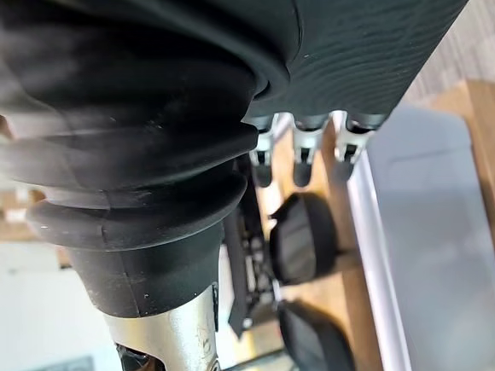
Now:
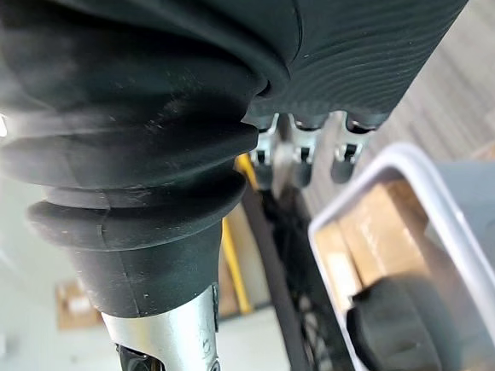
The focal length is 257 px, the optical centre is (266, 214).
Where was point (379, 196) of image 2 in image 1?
hidden
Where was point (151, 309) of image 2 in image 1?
on the gripper
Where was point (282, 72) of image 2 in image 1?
on the gripper
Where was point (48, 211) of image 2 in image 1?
on the gripper
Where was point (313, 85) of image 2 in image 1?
on the gripper
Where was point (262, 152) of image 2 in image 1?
on the gripper
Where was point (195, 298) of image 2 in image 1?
on the gripper
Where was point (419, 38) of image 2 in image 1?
on the gripper
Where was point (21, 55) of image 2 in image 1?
on the gripper
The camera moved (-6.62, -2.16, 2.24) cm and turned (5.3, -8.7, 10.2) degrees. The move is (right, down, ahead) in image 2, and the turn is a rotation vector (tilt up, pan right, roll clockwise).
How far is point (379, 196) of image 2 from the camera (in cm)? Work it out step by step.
Match in image 1: hidden, so can't triangulate
Depth ≈ 36.9 cm
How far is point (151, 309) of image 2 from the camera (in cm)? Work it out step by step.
Match in image 1: it moves with the camera, so can't triangulate
Depth ≈ 6.6 cm
